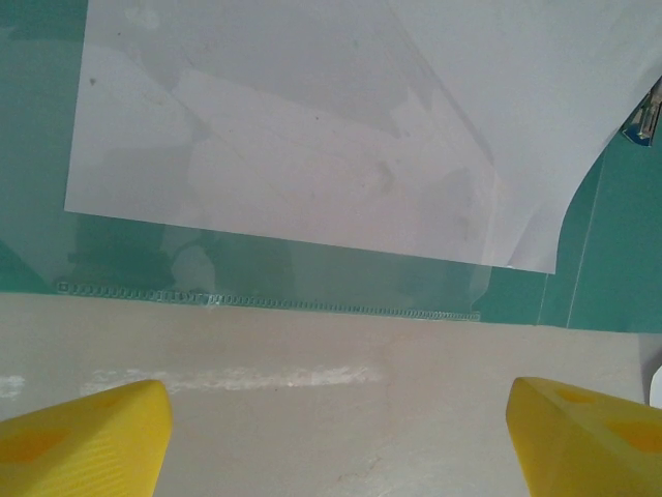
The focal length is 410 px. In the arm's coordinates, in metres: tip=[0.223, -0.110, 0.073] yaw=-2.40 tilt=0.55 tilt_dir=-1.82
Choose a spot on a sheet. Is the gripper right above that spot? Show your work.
Sheet: pixel (426, 128)
Going straight down, the gripper lands at: (262, 322)
Error right in the picture: about 0.069 m
Error up in the picture: about 0.070 m
Picture right, in the arm's axes = (cos(yaw), sin(yaw)) = (cos(-2.40), sin(-2.40)) = (-0.737, -0.675)
Picture up, in the arm's axes = (-sin(yaw), cos(yaw)) = (0.675, -0.737)
Move = error right * picture right + error up * picture up = 0.069 * (-0.737, -0.675) + 0.070 * (0.675, -0.737) = (-0.004, -0.098) m
Target = tip + move = (0.223, -0.110) + (-0.004, -0.098) = (0.219, -0.208) m
Length of the move = sqrt((-0.004)^2 + (-0.098)^2) = 0.098 m
Lined up (within 0.02 m)? 0.098 >= 0.02, so no
